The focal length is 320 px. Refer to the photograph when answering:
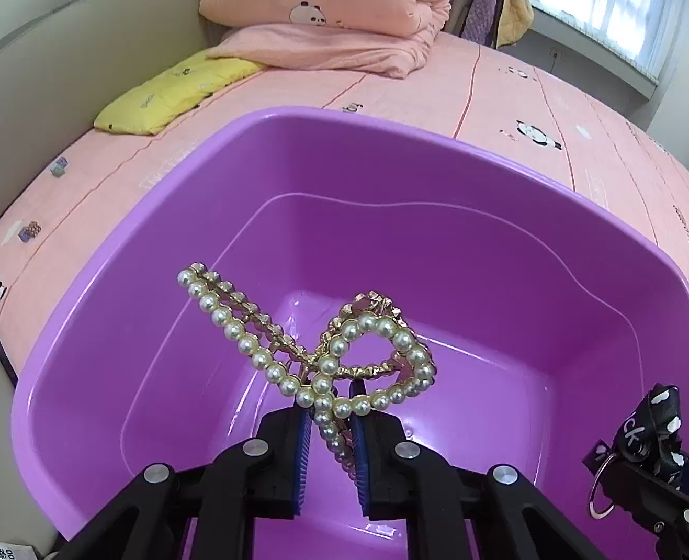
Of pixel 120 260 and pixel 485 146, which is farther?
pixel 485 146

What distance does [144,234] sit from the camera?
12.8cm

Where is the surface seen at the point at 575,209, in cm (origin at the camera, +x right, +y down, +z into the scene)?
(15.1, -5.0, 16.7)

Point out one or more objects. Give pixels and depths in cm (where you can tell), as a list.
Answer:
- folded pink quilt (325, 13)
- purple plastic tub (435, 208): 21.1 cm

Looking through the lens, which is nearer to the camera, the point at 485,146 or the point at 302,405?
the point at 302,405

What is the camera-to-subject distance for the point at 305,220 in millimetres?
251

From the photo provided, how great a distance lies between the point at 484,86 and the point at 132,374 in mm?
989

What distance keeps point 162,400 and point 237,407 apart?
3.92 inches

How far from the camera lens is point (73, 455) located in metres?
0.087

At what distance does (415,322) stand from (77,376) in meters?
0.276

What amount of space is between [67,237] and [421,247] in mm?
503

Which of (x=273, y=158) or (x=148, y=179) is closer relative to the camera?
(x=273, y=158)

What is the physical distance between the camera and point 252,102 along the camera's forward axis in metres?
0.585

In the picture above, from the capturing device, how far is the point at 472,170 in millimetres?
183

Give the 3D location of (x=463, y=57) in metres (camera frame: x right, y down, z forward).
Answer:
(0.433, -0.810, 0.894)

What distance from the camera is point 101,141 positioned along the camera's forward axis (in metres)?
0.511

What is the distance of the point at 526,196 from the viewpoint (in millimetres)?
179

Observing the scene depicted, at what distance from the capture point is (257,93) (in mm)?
611
